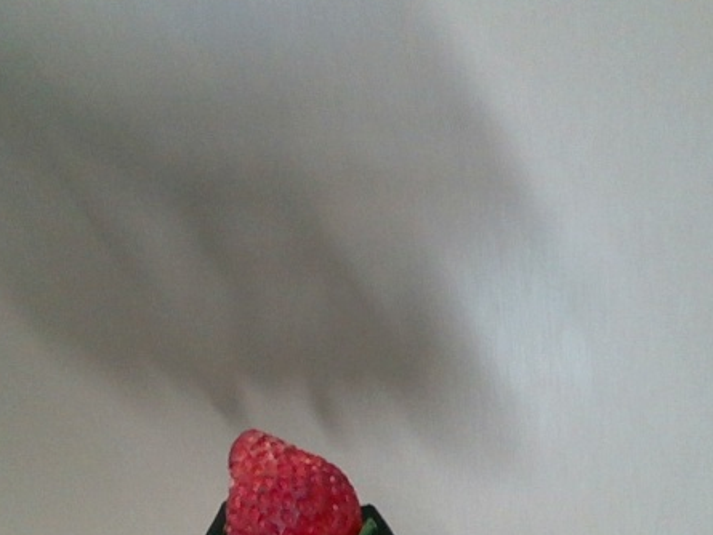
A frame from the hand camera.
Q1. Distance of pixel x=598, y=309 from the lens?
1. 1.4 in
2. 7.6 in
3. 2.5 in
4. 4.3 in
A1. 2

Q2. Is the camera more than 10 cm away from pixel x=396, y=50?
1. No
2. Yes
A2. 2

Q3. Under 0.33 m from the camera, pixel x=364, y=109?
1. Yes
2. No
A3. 1

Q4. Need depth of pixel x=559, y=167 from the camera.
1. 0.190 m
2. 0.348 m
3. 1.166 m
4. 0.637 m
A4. 1

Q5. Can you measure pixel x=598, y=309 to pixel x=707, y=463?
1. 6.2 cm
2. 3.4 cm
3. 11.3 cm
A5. 1

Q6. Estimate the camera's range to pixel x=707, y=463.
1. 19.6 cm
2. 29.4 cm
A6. 1

